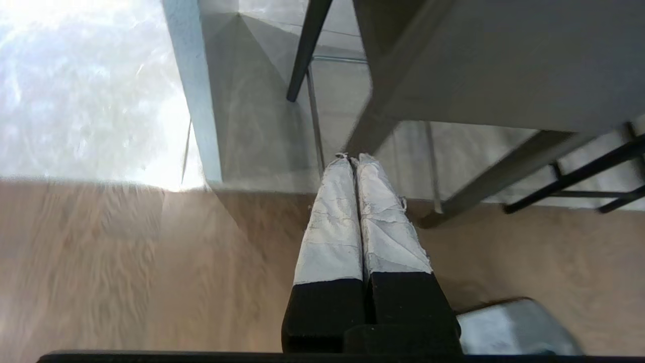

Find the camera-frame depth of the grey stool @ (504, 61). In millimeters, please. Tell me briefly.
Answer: The camera is 310 millimeters from the grey stool @ (504, 61).
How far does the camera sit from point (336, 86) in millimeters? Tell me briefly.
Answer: The depth is 1034 millimeters.
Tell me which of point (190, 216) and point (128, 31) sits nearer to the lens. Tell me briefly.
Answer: Point (190, 216) is nearer.
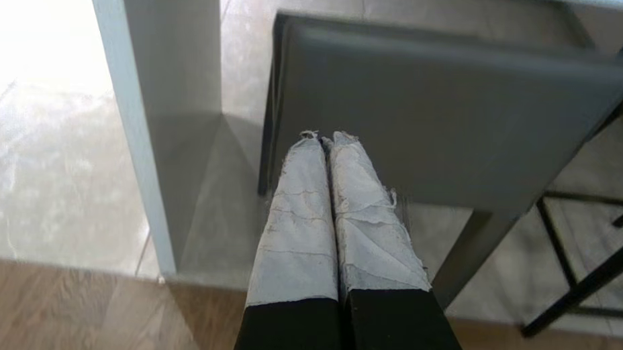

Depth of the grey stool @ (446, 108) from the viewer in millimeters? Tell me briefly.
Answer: It's roughly 484 millimeters from the lens.
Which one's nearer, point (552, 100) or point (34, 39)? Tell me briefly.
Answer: Point (552, 100) is closer to the camera.
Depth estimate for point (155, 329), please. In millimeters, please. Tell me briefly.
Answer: About 954 millimeters from the camera.
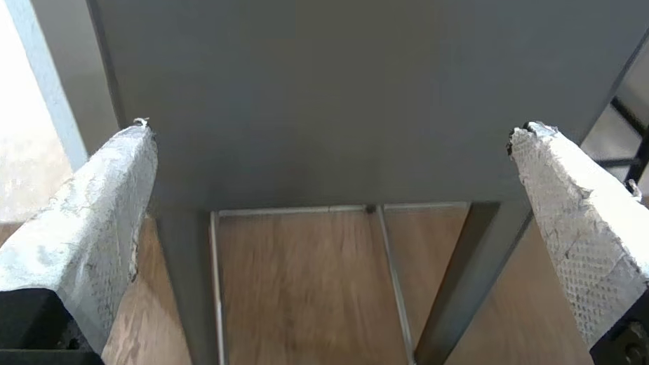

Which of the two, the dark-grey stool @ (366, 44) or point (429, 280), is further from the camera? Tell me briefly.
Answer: Point (429, 280) is further.
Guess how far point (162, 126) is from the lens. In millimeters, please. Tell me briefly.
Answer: The depth is 310 millimeters.
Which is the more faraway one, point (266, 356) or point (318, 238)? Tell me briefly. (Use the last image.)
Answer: Point (318, 238) sits farther back.
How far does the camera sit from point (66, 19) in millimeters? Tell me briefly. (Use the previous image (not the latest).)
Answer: Its depth is about 1601 millimeters.
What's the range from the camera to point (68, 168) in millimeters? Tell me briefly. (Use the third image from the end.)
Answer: 762 millimeters or so.
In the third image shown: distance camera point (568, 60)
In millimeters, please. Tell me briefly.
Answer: I'd estimate 321 millimeters.
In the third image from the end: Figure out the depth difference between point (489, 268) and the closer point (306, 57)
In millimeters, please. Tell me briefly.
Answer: 140 millimeters behind.
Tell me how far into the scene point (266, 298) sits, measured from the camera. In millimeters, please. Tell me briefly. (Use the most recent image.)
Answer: Estimated at 906 millimeters.
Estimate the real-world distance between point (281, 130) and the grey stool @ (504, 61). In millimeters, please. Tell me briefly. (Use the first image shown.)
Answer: Approximately 687 millimeters.
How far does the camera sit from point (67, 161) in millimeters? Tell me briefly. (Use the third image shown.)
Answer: Around 1078 millimeters.
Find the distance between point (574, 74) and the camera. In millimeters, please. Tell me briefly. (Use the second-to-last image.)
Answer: The camera is 450 millimeters from point (574, 74).
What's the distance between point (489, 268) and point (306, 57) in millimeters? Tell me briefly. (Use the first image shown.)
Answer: That's roughly 773 millimeters.
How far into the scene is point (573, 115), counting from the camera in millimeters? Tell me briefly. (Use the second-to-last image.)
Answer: Around 494 millimeters.
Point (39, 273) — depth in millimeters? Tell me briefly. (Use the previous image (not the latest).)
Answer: Depth: 984 millimeters.
